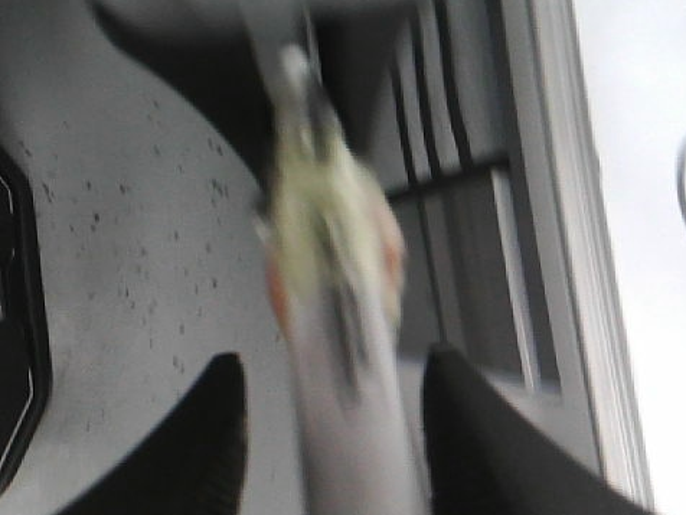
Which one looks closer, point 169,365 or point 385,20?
point 385,20

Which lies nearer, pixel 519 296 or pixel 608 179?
pixel 608 179

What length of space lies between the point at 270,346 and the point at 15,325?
36.5 centimetres

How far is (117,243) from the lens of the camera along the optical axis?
1.02m

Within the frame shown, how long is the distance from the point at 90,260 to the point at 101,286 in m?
0.04

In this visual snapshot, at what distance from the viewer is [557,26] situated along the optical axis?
12.32 inches

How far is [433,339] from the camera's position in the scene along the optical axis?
22.04 inches

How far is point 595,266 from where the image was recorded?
0.31 meters

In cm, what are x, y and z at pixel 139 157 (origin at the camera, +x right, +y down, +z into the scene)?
(-30.2, -14.7, 103.6)

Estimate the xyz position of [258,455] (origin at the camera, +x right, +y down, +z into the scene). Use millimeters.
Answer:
(-126, 292, 1076)

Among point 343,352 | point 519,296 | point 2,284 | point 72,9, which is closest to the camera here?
point 343,352

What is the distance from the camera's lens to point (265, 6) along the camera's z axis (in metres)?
0.07

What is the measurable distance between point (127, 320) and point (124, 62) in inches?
14.98

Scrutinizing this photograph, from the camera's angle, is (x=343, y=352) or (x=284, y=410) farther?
(x=284, y=410)

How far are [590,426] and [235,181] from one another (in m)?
0.83

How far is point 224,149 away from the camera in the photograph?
3.540 feet

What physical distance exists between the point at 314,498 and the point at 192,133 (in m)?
1.00

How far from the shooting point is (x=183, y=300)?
1046 millimetres

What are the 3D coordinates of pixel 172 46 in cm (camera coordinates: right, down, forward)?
(-3.0, -3.6, 12.0)

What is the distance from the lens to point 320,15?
0.411 feet

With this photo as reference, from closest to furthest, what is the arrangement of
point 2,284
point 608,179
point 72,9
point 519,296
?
point 608,179, point 519,296, point 2,284, point 72,9

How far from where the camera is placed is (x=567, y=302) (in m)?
0.33

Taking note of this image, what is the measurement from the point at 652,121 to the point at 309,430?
0.785 feet
